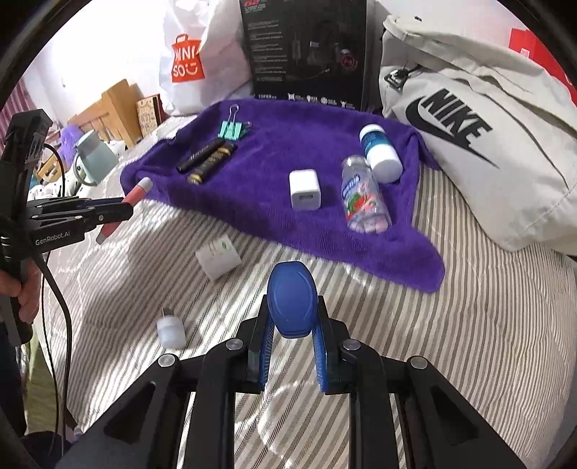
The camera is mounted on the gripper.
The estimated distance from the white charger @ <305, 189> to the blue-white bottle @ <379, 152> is 95 mm.
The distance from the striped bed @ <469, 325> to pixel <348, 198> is 162 mm.
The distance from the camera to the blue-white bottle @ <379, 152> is 206 mm.
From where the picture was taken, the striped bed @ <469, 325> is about 139 mm away.
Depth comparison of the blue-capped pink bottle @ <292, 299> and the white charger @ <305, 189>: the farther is the white charger.
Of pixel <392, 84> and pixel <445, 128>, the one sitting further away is pixel <392, 84>.
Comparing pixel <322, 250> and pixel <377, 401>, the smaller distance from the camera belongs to pixel <377, 401>.
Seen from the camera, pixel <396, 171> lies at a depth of 207 mm.
